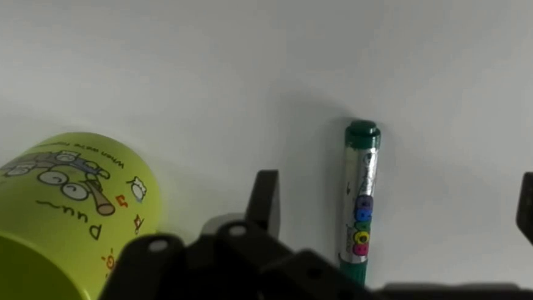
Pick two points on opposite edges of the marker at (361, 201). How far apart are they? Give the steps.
Real size ≈ 1.8 cm
Edges: (342, 200), (373, 203)
Size in pixels = √((373 − 342)² + (203 − 200)²) = 31 px
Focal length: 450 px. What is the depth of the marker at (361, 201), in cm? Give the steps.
Distance from the camera = focal length × real size ÷ size in pixels = 450 × 1.8 ÷ 31 = 26.1 cm
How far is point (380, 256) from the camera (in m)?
0.29
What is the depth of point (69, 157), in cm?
22.2
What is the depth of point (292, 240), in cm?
28.4
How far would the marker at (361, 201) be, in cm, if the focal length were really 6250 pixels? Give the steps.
Distance from the camera = focal length × real size ÷ size in pixels = 6250 × 1.8 ÷ 31 = 362.9 cm
